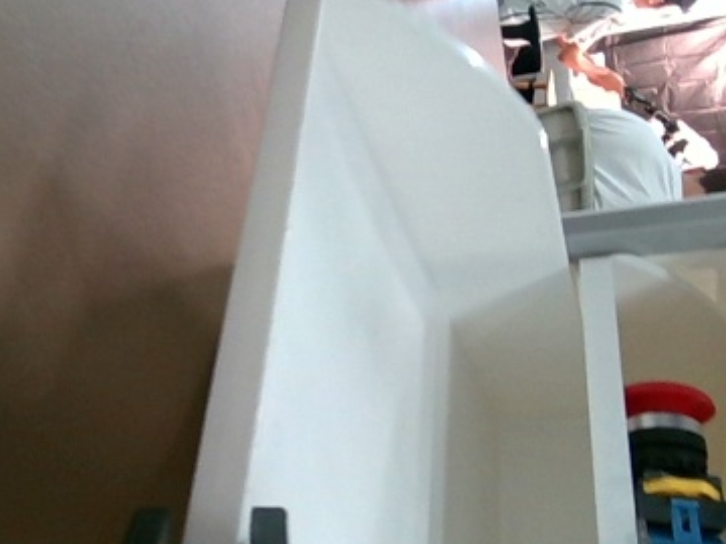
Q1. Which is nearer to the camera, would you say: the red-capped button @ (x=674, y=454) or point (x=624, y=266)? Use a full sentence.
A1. Of the red-capped button @ (x=674, y=454) and point (x=624, y=266), nearest the camera position is the red-capped button @ (x=674, y=454).

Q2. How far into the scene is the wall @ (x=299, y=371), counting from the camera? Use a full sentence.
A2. Judging by eye, the wall @ (x=299, y=371) is 21.4 centimeters from the camera.

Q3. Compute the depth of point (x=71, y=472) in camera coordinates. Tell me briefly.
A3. Judging by eye, point (x=71, y=472) is 23.4 centimeters from the camera.

